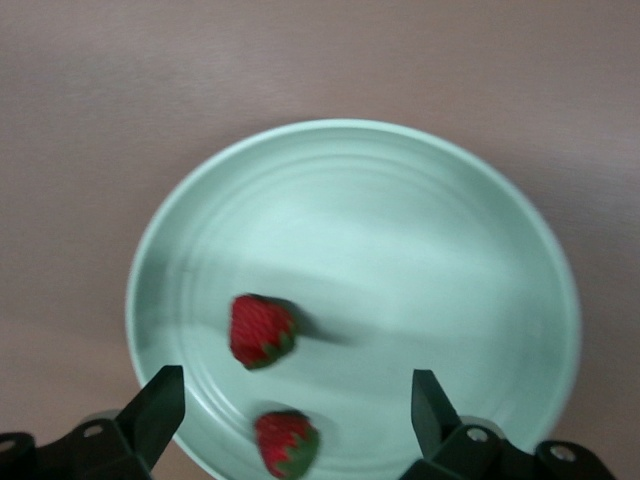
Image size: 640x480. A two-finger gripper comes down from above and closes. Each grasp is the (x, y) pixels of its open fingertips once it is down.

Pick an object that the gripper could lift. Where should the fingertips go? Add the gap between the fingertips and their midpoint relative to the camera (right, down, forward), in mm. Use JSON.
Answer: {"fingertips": [[212, 294], [317, 349]], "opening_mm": 58, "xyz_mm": [-28, 38, 191]}

